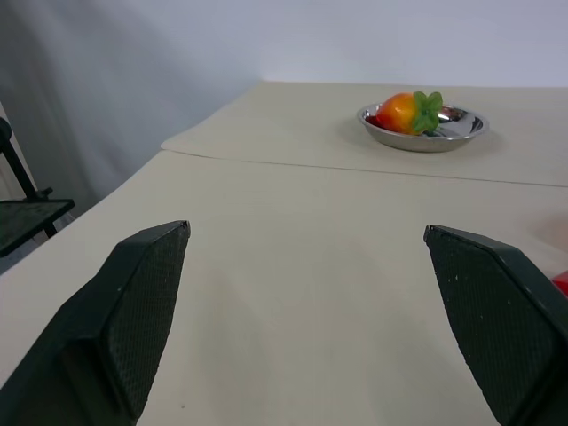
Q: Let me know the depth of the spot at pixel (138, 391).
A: approx. 3 inches
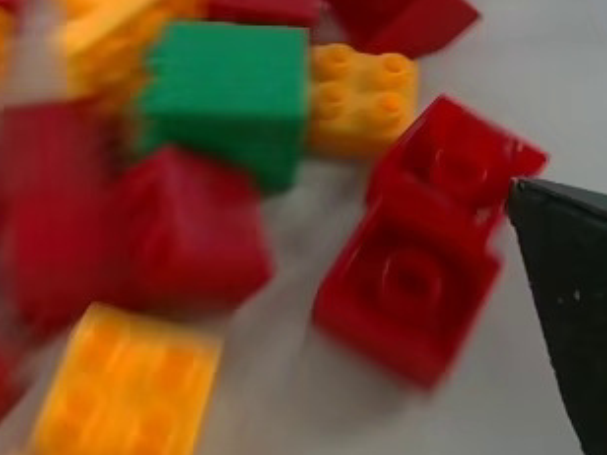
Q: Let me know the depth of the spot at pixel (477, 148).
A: approx. 7 inches
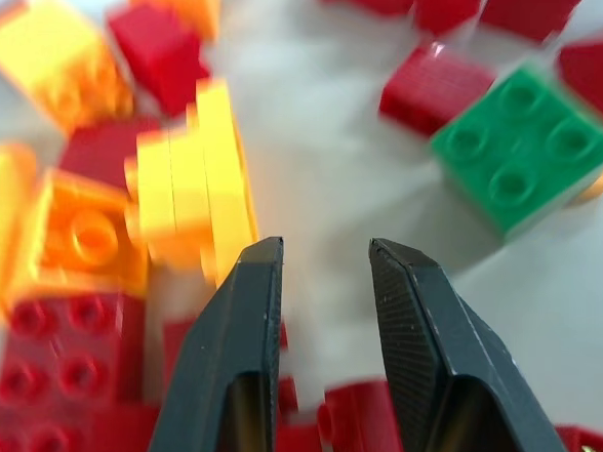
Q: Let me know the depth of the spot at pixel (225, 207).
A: approx. 4 inches
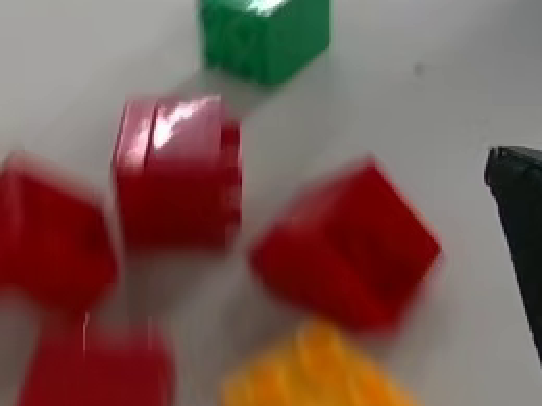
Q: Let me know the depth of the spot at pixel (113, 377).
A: approx. 7 inches
